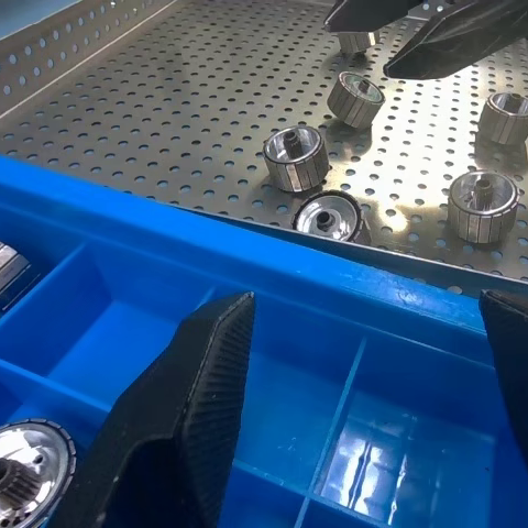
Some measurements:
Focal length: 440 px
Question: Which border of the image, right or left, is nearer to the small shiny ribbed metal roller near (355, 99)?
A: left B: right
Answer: B

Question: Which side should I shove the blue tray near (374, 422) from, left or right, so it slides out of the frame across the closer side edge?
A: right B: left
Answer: B

